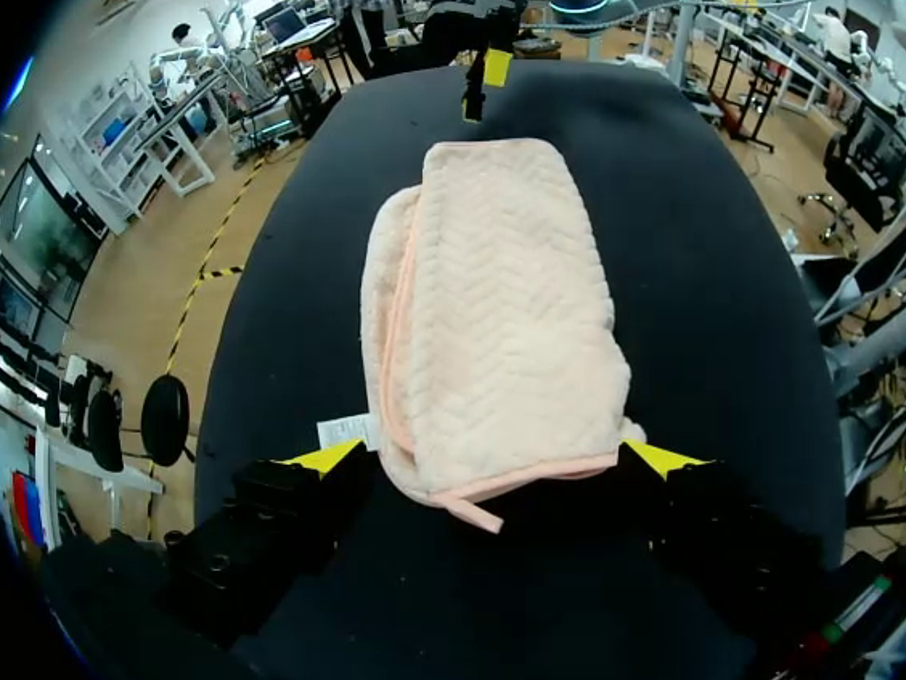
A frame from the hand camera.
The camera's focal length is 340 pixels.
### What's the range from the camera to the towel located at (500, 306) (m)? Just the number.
0.254

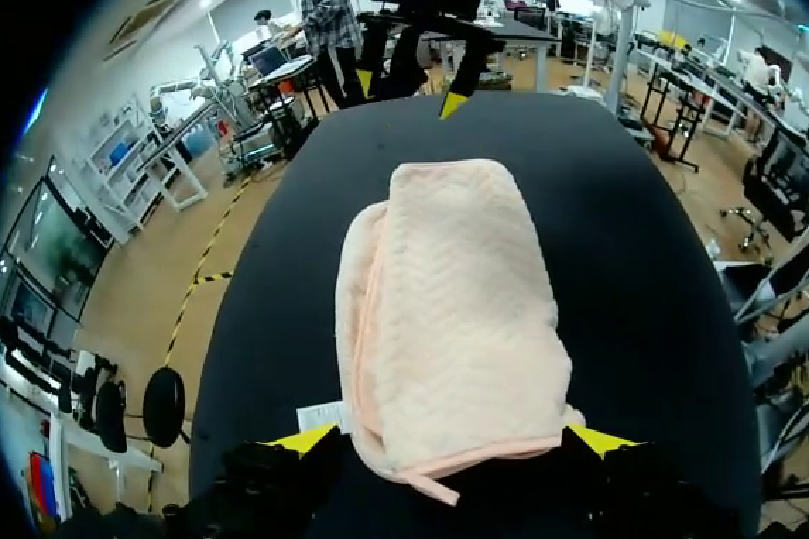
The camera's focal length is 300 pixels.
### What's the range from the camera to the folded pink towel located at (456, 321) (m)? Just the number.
0.243

